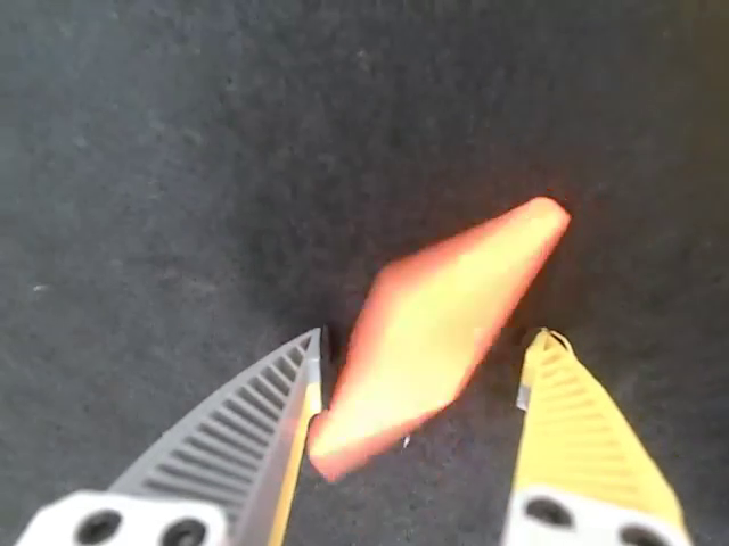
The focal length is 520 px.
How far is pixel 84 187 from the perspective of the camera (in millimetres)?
110

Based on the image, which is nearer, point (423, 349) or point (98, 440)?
point (423, 349)

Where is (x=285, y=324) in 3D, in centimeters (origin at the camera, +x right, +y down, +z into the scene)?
(-1.6, 1.4, 12.1)

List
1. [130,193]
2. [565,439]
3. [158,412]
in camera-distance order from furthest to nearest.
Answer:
[158,412] → [130,193] → [565,439]

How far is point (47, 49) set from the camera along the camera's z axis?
10.0cm

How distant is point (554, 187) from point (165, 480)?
0.088 meters

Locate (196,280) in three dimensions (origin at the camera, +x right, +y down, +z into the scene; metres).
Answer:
(-0.035, 0.003, 0.117)

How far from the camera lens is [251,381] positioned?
0.103 m

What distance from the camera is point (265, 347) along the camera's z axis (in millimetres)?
123

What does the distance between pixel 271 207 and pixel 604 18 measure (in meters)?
0.072

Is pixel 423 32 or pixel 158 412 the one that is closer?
pixel 423 32

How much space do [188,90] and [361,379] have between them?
0.071 metres

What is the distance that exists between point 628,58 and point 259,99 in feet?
0.226

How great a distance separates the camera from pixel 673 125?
98mm

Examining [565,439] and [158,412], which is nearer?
[565,439]

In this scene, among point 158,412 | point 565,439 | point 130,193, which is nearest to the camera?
point 565,439

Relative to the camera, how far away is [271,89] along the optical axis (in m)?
0.100

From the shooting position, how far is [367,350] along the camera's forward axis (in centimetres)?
11.6

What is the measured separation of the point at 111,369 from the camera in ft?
0.420

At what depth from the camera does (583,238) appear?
10.8 centimetres

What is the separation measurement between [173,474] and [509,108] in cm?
8.7

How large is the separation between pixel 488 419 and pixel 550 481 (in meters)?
0.047

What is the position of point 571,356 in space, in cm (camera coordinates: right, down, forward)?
(4.6, 1.9, 11.0)
